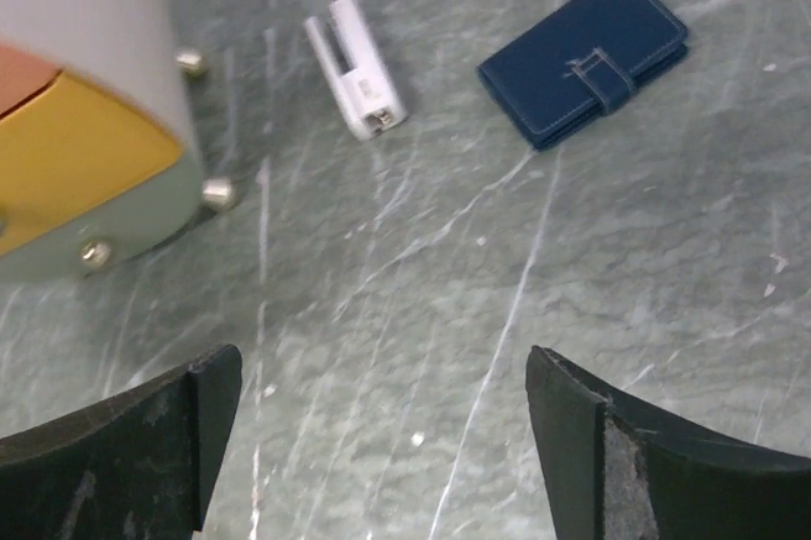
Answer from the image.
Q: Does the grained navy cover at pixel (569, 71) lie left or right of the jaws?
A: To bring the tool in line with the grained navy cover at pixel (569, 71), nudge it right.
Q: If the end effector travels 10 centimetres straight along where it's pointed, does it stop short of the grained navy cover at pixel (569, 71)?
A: Yep.
